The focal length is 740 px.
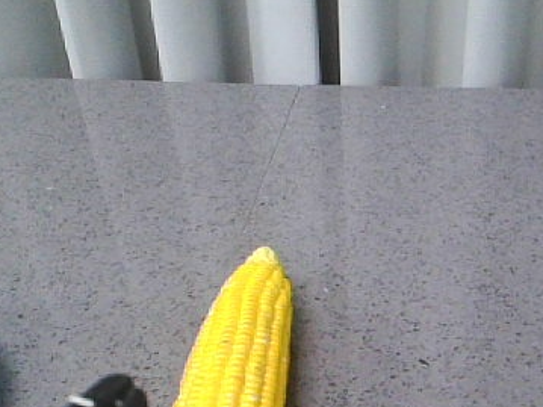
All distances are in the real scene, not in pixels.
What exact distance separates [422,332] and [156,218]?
0.211 metres

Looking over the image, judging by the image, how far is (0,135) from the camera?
65.6 cm

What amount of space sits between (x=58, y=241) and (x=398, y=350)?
9.64 inches

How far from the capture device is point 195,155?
0.602 m

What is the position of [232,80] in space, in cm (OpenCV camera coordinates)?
(-3.9, -12.3, 75.9)

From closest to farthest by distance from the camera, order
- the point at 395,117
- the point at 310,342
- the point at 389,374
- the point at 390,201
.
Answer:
the point at 389,374 < the point at 310,342 < the point at 390,201 < the point at 395,117

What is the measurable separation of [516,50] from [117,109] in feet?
1.198

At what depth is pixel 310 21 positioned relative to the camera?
692mm

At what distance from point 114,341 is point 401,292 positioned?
0.543ft

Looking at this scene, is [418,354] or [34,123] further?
[34,123]

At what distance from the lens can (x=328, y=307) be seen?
43.1cm

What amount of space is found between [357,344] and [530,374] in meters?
0.092

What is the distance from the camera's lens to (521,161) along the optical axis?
0.556 metres

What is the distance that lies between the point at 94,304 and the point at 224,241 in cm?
9.2

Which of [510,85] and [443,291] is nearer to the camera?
[443,291]

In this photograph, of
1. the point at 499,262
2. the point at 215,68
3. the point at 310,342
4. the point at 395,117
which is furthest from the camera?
the point at 215,68

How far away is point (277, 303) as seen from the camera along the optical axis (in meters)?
0.380

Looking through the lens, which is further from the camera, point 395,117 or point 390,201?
point 395,117

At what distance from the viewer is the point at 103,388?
109mm

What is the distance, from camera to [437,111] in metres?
0.640

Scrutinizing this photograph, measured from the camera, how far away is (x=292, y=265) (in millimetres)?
468

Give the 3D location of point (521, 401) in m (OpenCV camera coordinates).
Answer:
(0.123, 0.098, 0.358)

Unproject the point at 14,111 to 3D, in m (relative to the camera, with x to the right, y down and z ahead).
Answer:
(-0.227, -0.082, 0.696)
